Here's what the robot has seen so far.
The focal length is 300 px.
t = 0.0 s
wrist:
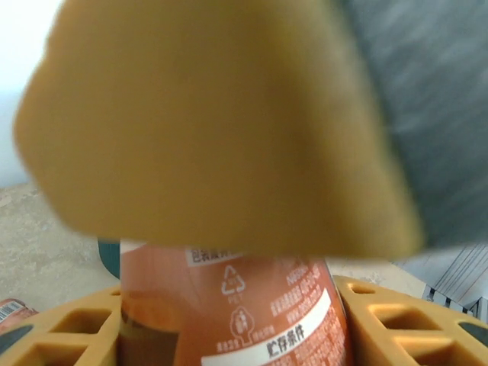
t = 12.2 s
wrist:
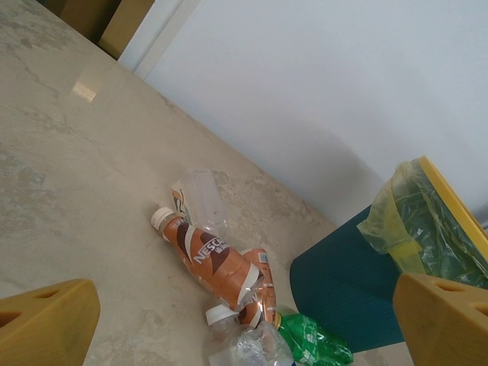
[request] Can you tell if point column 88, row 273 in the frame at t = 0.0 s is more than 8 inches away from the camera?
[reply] yep
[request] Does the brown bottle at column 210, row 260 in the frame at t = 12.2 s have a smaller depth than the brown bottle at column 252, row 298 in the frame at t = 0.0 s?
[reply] nope
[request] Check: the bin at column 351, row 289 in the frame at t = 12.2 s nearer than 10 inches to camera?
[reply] nope
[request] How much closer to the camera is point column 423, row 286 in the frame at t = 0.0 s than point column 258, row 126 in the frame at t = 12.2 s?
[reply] 4.9 inches
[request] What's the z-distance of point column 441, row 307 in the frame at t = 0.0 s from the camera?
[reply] 2.6 inches
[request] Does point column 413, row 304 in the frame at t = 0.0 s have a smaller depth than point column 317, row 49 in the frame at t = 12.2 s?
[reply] yep
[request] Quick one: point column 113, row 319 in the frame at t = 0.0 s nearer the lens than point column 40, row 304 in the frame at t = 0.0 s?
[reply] yep
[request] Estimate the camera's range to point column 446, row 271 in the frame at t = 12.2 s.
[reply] 14.6 inches
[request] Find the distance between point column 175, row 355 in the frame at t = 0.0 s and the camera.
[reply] 2.1 inches
